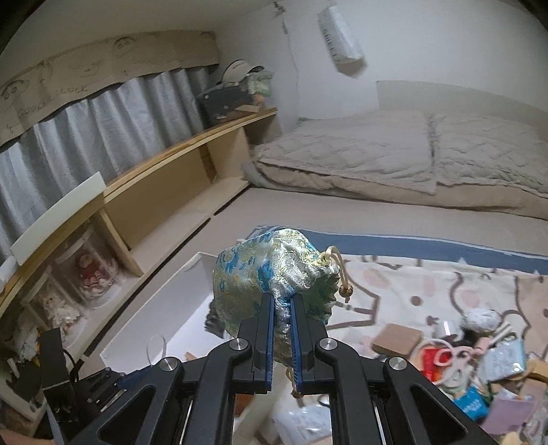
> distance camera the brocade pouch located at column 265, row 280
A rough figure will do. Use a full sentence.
In this image, the depth of the brocade pouch located at column 265, row 280 is roughly 12 centimetres.
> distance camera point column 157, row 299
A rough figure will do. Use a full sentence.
In this image, the depth of point column 157, row 299 is roughly 37 centimetres.
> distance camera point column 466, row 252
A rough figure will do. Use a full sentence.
In this image, the depth of point column 466, row 252 is roughly 40 centimetres.
